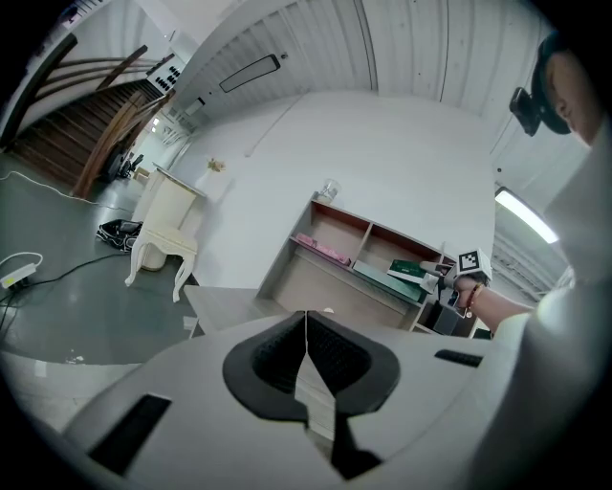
Estimate the camera's range to the spot at pixel 414,272. In m, please. Reply in plain English. Answer: From the lens, the spot at pixel 414,272 is about 0.389 m away.
ok so the spot at pixel 318,133 and the spot at pixel 362,246, which one is further away from the camera in this shot
Reply in plain English. Answer: Of the spot at pixel 318,133 and the spot at pixel 362,246, the more distant from the viewpoint is the spot at pixel 318,133.
Now find how far the spot at pixel 362,246 is from the spot at pixel 196,255. In m, please. Reply in plain English. Answer: The distance from the spot at pixel 196,255 to the spot at pixel 362,246 is 1.344 m.
The spot at pixel 350,119 — depth (m)? Reply in plain English. Answer: The range from the camera to the spot at pixel 350,119 is 0.960 m.
what is distance of the spot at pixel 427,317 to the camera
In m, please. Reply in plain English. Answer: By my estimate, the spot at pixel 427,317 is 0.467 m from the camera.
How distant is the spot at pixel 350,119 from the spot at pixel 368,212 (m)? Reply in plain English. Answer: The vector from the spot at pixel 368,212 to the spot at pixel 350,119 has a length of 0.918 m.
Which one is farther, camera-wise: the spot at pixel 196,255 or the spot at pixel 368,212? Reply in plain English. Answer: Seen from the camera, of the spot at pixel 196,255 and the spot at pixel 368,212 the further one is the spot at pixel 196,255.
